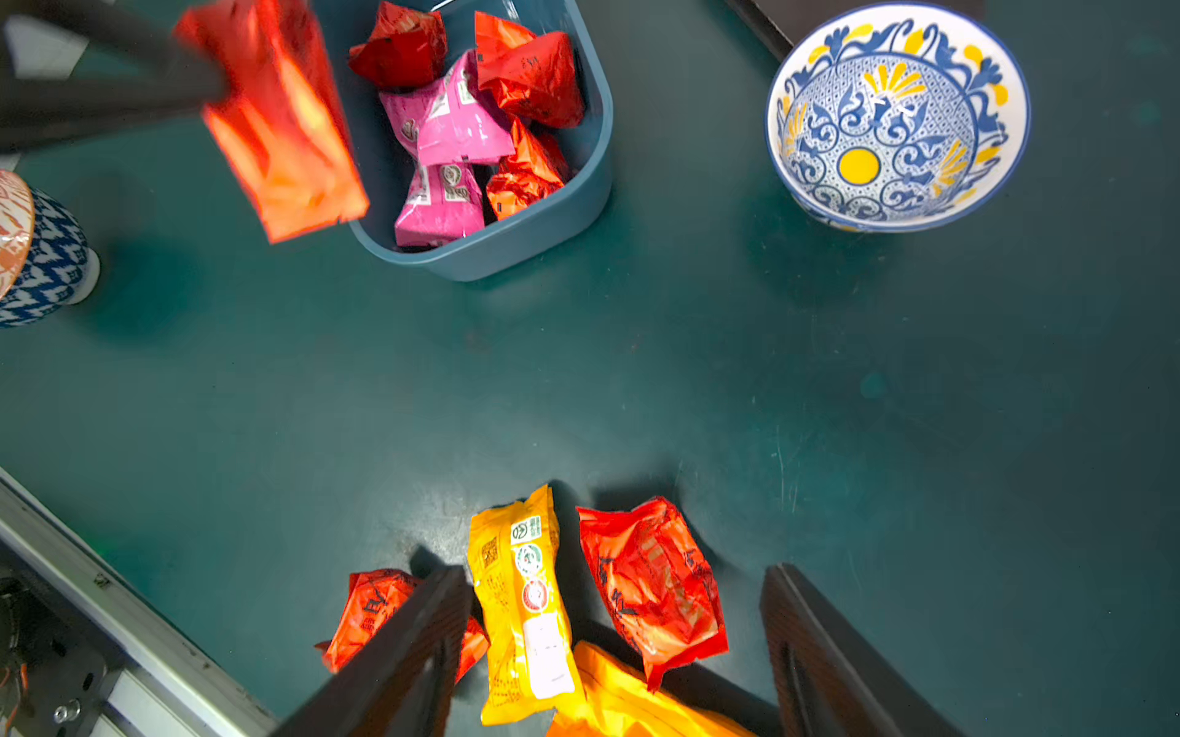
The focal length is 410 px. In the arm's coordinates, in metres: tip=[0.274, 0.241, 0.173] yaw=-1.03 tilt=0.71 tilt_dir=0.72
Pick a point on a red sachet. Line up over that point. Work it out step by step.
Red sachet: pixel (649, 566)
Going straight down, the gripper lands at: (641, 525)
Error right in the picture ≈ 0.004 m
Error up in the picture ≈ -0.020 m
Picture right, in the arm's axes = (cos(yaw), sin(yaw)) = (cos(-1.03), sin(-1.03)) = (0.515, -0.857)
Picture up, in the arm's axes = (-sin(yaw), cos(yaw)) = (0.857, 0.515)
Move = error right × picture right + error up × picture up = 0.004 × (0.515, -0.857) + (-0.020) × (0.857, 0.515) = (-0.015, -0.014) m
New position = tip + move = (0.274, 0.241) + (-0.015, -0.014) = (0.259, 0.227) m
Length of the move = √((-0.015)² + (-0.014)²) = 0.021 m
Lined up before moving (within 0.02 m)? 0.021 ≥ 0.02, so no
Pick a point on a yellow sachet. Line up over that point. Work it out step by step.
Yellow sachet: pixel (534, 682)
Going straight down, the gripper lands at: (641, 525)
Error right in the picture ≈ -0.057 m
Error up in the picture ≈ -0.073 m
Picture right, in the arm's axes = (cos(yaw), sin(yaw)) = (cos(-1.03), sin(-1.03)) = (0.515, -0.857)
Picture up, in the arm's axes = (-sin(yaw), cos(yaw)) = (0.857, 0.515)
Move = error right × picture right + error up × picture up = -0.057 × (0.515, -0.857) + (-0.073) × (0.857, 0.515) = (-0.092, 0.011) m
New position = tip + move = (0.274, 0.241) + (-0.092, 0.011) = (0.182, 0.252) m
Length of the move = √((-0.092)² + 0.011²) = 0.093 m
Lined up before moving (within 0.02 m)? 0.093 ≥ 0.02, so no
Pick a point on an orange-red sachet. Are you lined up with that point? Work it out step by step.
Orange-red sachet: pixel (276, 126)
Going straight down, the gripper lands at: (641, 525)
Error right in the picture ≈ -0.150 m
Error up in the picture ≈ 0.164 m
Picture right, in the arm's axes = (cos(yaw), sin(yaw)) = (cos(-1.03), sin(-1.03)) = (0.515, -0.857)
Picture up, in the arm's axes = (-sin(yaw), cos(yaw)) = (0.857, 0.515)
Move = error right × picture right + error up × picture up = -0.150 × (0.515, -0.857) + 0.164 × (0.857, 0.515) = (0.063, 0.213) m
New position = tip + move = (0.274, 0.241) + (0.063, 0.213) = (0.337, 0.454) m
Length of the move = √(0.063² + 0.213²) = 0.222 m
Lined up (within 0.02 m)? 0.222 ≥ 0.02, so no
